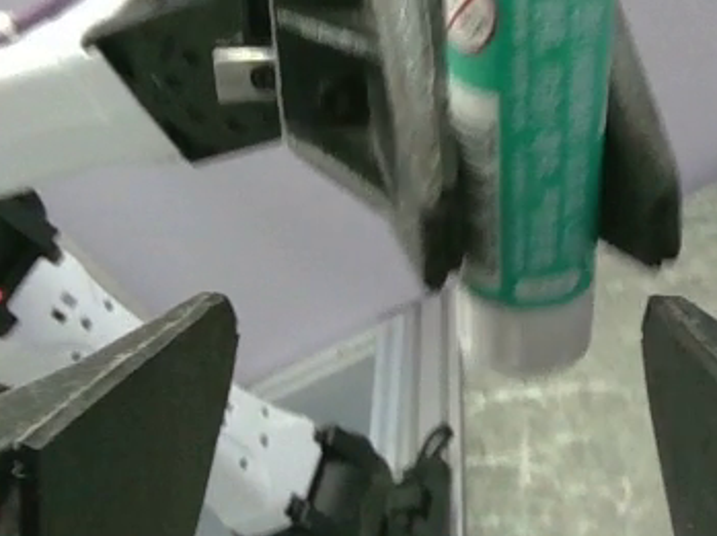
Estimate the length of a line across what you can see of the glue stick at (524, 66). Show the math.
Physical span ≈ 1.9 cm
Endpoints: (448, 66), (609, 66)
Apparent span = 609 - 448 = 161 px
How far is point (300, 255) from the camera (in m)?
0.83
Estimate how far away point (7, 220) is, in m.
0.44
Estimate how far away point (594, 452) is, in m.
0.62
